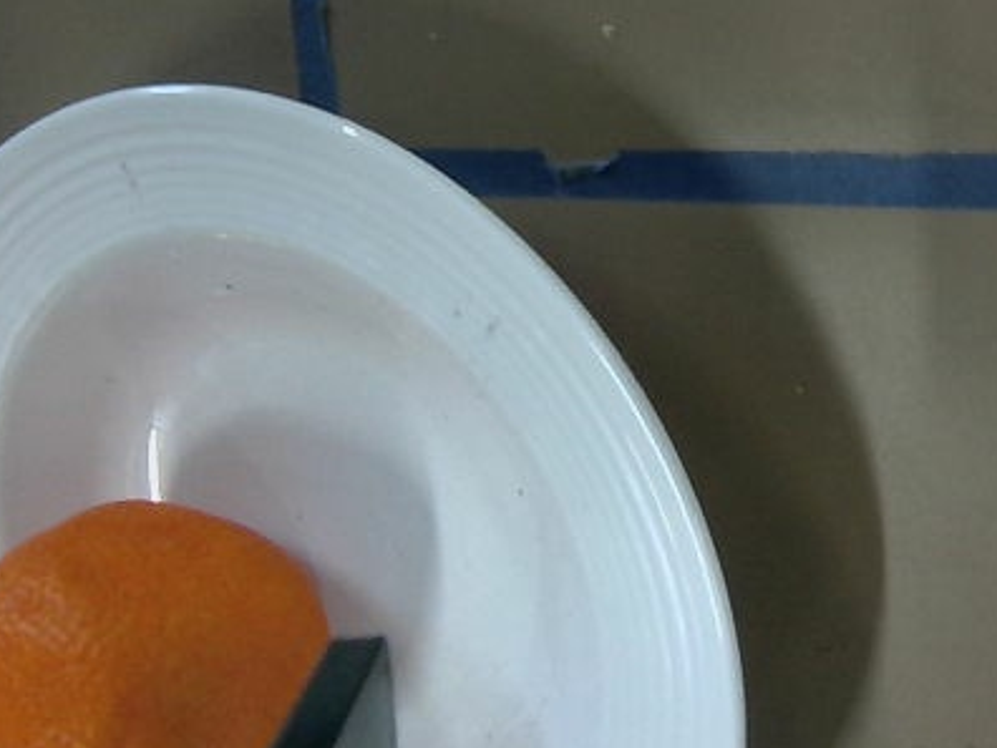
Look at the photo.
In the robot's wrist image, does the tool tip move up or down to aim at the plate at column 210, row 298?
Up
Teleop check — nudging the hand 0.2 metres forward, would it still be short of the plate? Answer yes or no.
No
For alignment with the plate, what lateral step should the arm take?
Left by 0.11 metres
